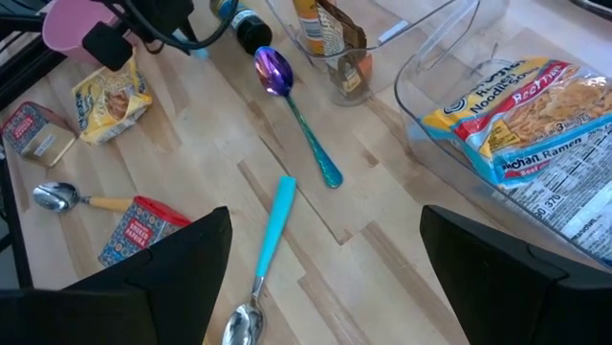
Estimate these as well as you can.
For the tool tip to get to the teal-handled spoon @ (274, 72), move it 4.8 cm to the left, 3.3 cm up and 30.4 cm forward.
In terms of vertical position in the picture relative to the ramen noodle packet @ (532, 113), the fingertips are further down.
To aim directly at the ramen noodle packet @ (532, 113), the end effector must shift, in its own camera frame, up.
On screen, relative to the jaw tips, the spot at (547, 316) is lower.
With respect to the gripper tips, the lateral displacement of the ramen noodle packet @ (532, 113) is 16.9 cm to the right.
